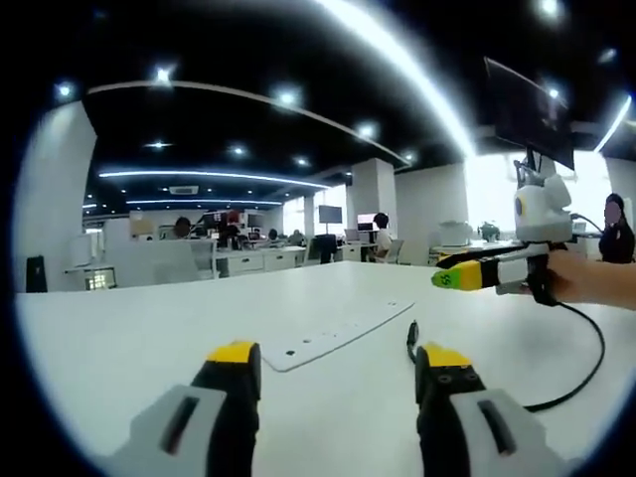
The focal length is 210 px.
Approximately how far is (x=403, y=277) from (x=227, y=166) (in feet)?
16.317

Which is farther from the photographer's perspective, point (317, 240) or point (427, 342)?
point (317, 240)

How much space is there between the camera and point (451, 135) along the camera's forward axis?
314.5 centimetres

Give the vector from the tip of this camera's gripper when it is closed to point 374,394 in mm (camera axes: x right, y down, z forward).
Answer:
(39, 81, 26)

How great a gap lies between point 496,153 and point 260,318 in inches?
200.15

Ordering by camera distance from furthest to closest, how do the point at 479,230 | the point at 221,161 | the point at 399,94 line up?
the point at 221,161
the point at 479,230
the point at 399,94

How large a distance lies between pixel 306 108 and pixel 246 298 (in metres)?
3.119

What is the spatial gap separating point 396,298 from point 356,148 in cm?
434.2

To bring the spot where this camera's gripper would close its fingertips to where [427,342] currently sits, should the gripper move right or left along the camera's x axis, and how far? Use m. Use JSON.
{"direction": "right", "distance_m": 0.124}

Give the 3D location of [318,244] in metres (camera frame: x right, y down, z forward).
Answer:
(-0.165, -0.005, 2.407)

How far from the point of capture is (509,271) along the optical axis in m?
0.140

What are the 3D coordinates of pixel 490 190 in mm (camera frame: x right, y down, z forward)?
(3381, -1182, 3465)

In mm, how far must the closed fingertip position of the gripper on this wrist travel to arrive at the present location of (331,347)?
138

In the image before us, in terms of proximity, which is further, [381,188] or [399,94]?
[381,188]

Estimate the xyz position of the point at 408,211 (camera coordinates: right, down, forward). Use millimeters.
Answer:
(2003, -901, 5244)

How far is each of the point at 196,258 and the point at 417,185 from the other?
16.773ft

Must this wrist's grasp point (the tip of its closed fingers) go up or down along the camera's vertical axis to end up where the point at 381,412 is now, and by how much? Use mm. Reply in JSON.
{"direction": "down", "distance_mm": 82}

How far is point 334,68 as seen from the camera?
1.850 m

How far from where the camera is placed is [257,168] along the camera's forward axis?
475.0 cm

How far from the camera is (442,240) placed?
206.4 centimetres

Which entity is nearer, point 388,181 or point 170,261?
point 170,261

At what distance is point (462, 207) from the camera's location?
162.10 inches

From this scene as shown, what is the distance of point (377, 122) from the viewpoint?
307.1 cm

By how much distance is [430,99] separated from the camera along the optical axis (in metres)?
2.281

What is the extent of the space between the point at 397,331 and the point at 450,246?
2.070 meters

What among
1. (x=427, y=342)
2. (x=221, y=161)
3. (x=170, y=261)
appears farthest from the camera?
(x=221, y=161)

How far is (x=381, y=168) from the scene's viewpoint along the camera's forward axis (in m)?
4.130
